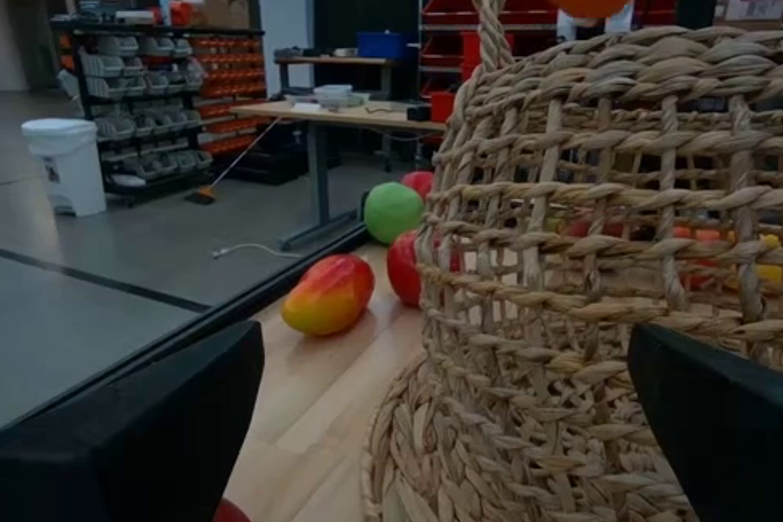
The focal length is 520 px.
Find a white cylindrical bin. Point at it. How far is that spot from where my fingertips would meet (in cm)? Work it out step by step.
Where the fingertips would meet: at (458, 350), depth ≈ 11.0 cm
White cylindrical bin: at (61, 137), depth ≈ 287.9 cm
Forward = object depth - fingertip depth = 287.9 - 11.0 = 276.9 cm
Right of the fingertips ≈ -196.0 cm
Down from the fingertips ≈ -70.1 cm
Distance = sqrt(forward^2 + right^2 + down^2) = sqrt(276.9^2 + (-196.0)^2 + (-70.1)^2) = 346.4 cm
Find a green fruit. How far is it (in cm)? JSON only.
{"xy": [393, 207], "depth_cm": 63.0}
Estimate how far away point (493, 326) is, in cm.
18.7
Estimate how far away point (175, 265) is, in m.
2.524
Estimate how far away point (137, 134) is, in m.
3.324
